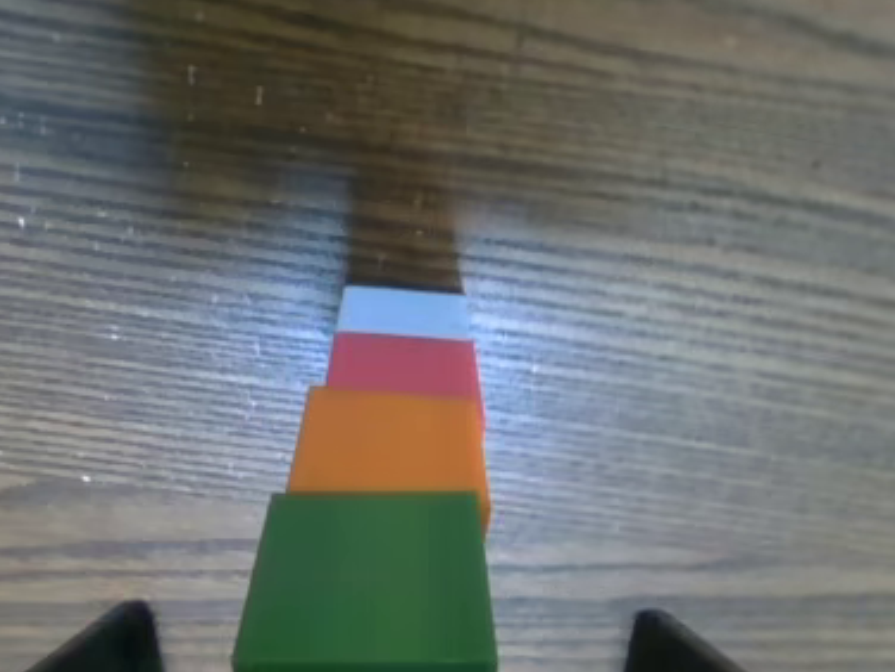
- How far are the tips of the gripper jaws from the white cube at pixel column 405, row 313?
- 0.074 m
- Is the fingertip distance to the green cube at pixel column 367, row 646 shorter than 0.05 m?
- yes
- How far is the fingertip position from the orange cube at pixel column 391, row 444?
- 0.026 m
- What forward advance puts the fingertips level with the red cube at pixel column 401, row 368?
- 0.046 m
